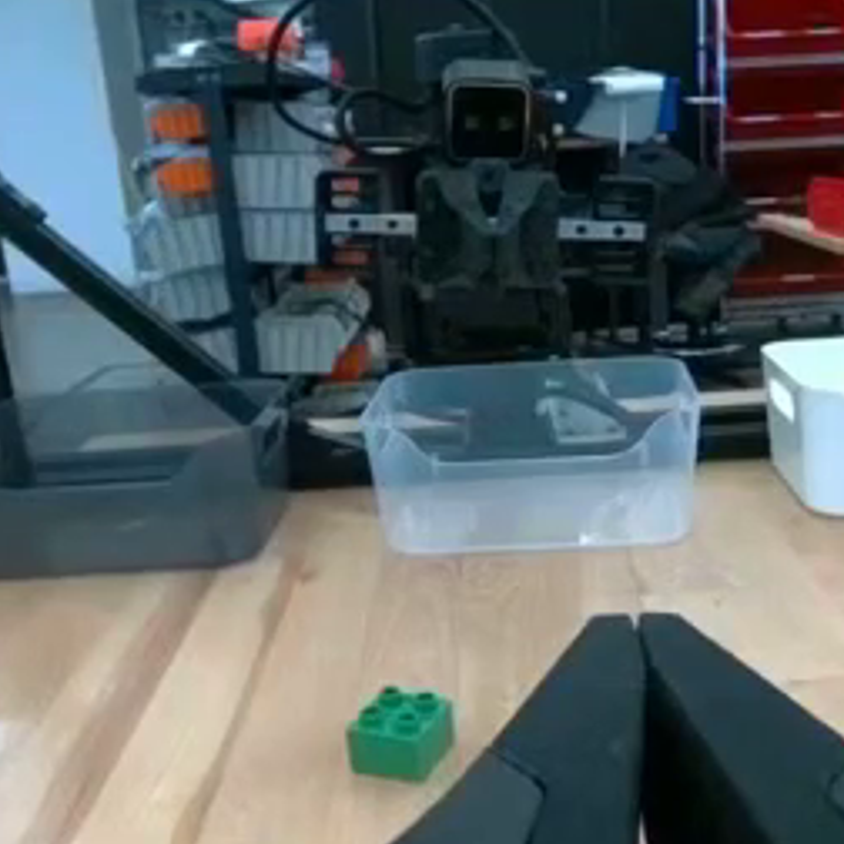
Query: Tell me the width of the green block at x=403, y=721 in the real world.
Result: 3.7 cm.
